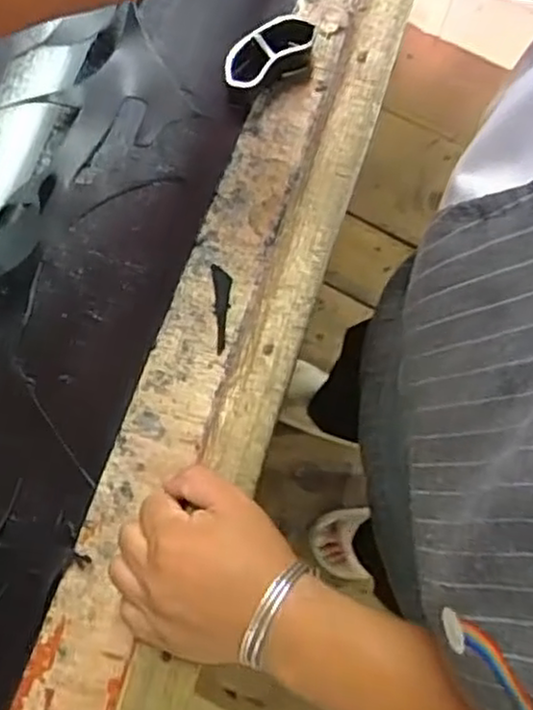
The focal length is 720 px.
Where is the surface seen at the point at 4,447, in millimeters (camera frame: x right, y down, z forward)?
(-185, 65, 502)

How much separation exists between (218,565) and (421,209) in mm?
1192

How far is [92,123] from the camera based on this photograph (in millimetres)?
547

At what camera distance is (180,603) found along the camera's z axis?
1.315 feet

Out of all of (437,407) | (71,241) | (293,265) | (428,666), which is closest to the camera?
(437,407)

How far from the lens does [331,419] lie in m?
1.249

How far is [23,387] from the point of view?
0.511 metres

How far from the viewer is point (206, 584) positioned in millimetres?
398

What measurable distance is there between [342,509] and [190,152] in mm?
937

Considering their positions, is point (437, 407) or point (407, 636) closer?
point (437, 407)

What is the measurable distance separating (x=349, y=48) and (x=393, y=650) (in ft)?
1.314

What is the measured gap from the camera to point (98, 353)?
20.30 inches

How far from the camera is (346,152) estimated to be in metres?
0.500

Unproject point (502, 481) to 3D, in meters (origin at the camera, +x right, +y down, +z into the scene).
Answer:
(0.080, 0.043, 0.254)

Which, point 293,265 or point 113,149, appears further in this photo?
point 113,149

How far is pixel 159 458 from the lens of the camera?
19.43 inches

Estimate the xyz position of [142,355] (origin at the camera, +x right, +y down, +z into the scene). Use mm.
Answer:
(-88, 0, 508)

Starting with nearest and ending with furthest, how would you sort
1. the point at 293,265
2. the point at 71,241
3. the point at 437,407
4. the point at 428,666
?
the point at 437,407, the point at 428,666, the point at 293,265, the point at 71,241

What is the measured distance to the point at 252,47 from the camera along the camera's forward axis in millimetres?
515

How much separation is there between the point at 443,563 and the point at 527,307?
10.6 centimetres

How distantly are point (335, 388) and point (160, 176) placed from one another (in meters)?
0.764

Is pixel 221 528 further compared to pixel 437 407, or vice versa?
pixel 221 528

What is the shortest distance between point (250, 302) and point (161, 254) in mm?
77
